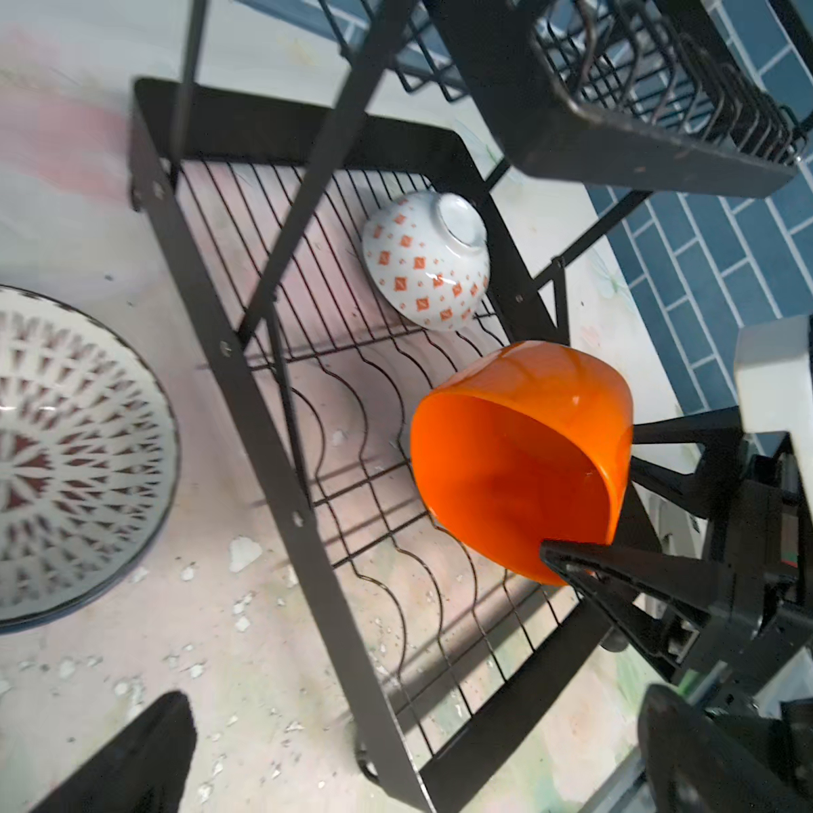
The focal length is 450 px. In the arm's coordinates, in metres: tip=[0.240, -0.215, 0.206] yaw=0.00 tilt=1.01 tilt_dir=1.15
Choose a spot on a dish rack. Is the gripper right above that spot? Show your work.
Dish rack: pixel (230, 353)
Spot straight below the gripper: (205, 681)
Error right in the picture ≈ -0.025 m, after correcting for the viewing angle (in raw pixels, the point is right of the landing spot)
Error up in the picture ≈ 0.152 m
Picture right, in the arm's axes = (cos(yaw), sin(yaw)) = (cos(0.00), sin(0.00)) = (1.000, 0.000)
Picture up, in the arm's axes = (-sin(yaw), cos(yaw)) = (0.000, 1.000)
Move = error right × picture right + error up × picture up = -0.025 × (1.000, 0.000) + 0.152 × (0.000, 1.000) = (-0.025, 0.152) m
New position = tip + move = (0.240, -0.215) + (-0.025, 0.152) = (0.215, -0.063) m
Distance to move = √((-0.025)² + 0.152²) = 0.154 m
Lined up (within 0.02 m)? 0.154 ≥ 0.02, so no
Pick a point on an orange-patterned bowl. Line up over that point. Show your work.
Orange-patterned bowl: pixel (426, 265)
Spot straight below the gripper: (205, 681)
Error right in the picture ≈ 0.101 m
Error up in the picture ≈ 0.268 m
Picture right, in the arm's axes = (cos(yaw), sin(yaw)) = (cos(0.00), sin(0.00)) = (1.000, 0.000)
Picture up, in the arm's axes = (-sin(yaw), cos(yaw)) = (0.000, 1.000)
Move = error right × picture right + error up × picture up = 0.101 × (1.000, 0.000) + 0.268 × (0.000, 1.000) = (0.101, 0.268) m
New position = tip + move = (0.240, -0.215) + (0.101, 0.268) = (0.341, 0.053) m
Distance to move = √(0.101² + 0.268²) = 0.286 m
Lined up before the move (within 0.02 m)? 0.286 ≥ 0.02, so no
